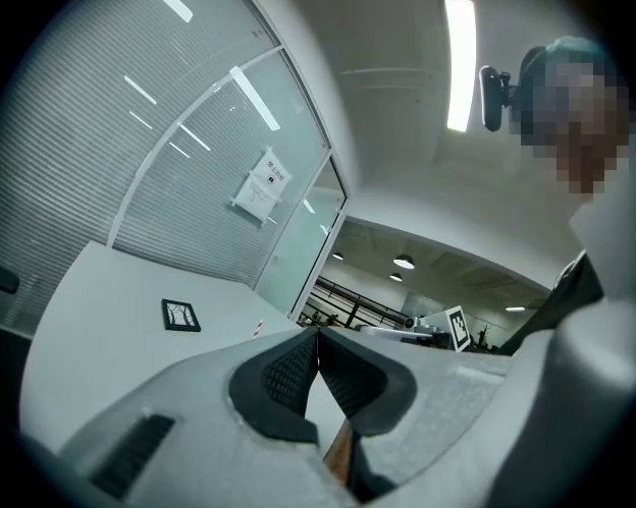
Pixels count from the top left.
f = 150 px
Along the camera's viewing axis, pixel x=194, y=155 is 0.59 metres out.
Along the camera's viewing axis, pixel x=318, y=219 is 1.97 metres out.
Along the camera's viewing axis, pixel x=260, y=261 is 1.30 metres out.
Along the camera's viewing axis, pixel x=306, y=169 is 1.34 metres out.
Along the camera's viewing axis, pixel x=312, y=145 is 1.27 metres out.
